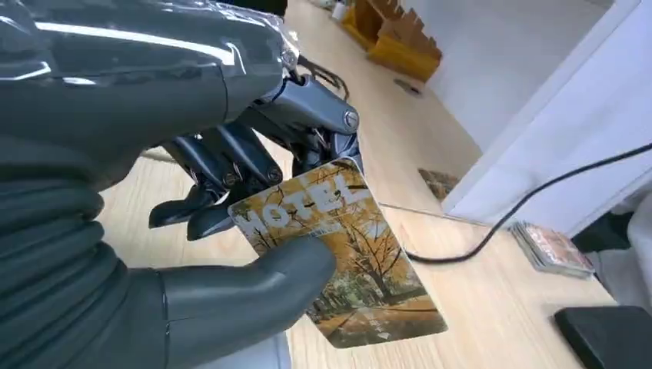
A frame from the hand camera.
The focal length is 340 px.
Prompt: How far is pixel [438, 270] from me, looking through this camera, in inches? Round it.
Response: 8 inches

